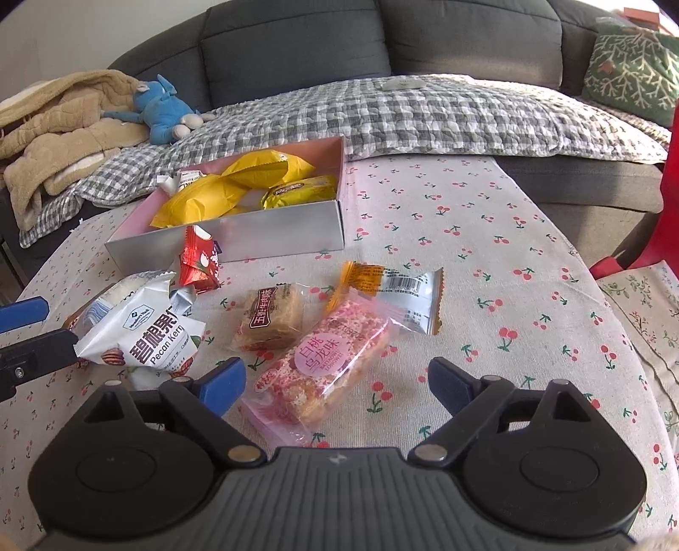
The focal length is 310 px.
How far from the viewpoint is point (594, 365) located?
0.14 metres

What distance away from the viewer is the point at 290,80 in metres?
0.76

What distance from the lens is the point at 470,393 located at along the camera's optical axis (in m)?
0.09

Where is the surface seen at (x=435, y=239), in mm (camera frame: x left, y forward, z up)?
(-83, 255, 41)

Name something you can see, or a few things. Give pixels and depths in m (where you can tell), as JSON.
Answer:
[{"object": "orange-silver packet", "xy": [395, 288], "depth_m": 0.196}, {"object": "pink packet", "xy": [327, 365], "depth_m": 0.148}, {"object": "brown cake packet", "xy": [272, 318], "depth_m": 0.186}, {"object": "shallow silver box", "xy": [263, 237], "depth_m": 0.255}, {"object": "red packet", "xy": [197, 263], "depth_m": 0.218}, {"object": "white pecan packet", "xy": [144, 335]}]

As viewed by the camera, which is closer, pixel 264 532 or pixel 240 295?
pixel 264 532

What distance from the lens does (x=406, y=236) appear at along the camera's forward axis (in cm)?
26.3

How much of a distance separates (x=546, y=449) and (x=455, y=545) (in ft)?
0.10

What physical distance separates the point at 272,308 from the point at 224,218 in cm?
10.1

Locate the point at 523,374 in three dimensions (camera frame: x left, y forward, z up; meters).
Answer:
(-0.105, 0.150, -0.048)

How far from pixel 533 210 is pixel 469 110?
210 millimetres

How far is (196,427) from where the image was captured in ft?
0.21

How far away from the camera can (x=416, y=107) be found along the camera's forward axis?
0.39 meters

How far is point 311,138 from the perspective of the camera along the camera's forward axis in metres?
0.41

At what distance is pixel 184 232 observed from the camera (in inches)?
9.95

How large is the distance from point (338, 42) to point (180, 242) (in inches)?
31.96

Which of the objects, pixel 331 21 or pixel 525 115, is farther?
pixel 331 21

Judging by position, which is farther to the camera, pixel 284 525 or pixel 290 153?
pixel 290 153
